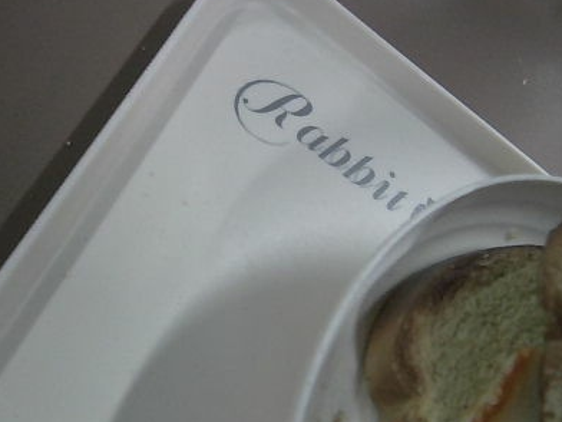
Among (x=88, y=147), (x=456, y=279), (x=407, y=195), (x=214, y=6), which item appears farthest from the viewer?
(x=407, y=195)

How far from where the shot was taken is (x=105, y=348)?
17.8 centimetres

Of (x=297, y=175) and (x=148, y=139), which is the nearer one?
(x=148, y=139)

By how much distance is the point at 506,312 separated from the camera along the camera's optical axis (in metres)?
0.166

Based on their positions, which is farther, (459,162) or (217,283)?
(459,162)

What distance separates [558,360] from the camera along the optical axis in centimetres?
15.2

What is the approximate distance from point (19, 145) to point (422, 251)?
11.8cm

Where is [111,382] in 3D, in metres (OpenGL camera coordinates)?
(-0.045, -0.046, -0.176)

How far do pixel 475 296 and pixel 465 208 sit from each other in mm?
37

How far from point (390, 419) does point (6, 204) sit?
0.379 feet

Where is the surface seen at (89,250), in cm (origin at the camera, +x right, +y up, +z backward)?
(-5.3, -1.1, -18.3)

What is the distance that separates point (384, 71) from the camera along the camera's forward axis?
25.7cm

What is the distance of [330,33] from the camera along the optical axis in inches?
9.83

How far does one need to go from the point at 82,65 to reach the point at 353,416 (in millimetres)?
129

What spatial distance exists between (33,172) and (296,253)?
8.5 centimetres

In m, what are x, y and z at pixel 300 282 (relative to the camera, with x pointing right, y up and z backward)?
(0.006, -0.023, -0.214)

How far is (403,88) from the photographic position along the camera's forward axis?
0.260 meters

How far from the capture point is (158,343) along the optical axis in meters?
0.186

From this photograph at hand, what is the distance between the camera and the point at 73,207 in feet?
0.600

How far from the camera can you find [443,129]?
266 millimetres

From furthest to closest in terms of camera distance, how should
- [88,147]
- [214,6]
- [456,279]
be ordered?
[214,6] → [88,147] → [456,279]

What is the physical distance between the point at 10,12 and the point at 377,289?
136 mm

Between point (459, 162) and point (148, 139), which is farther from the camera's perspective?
point (459, 162)
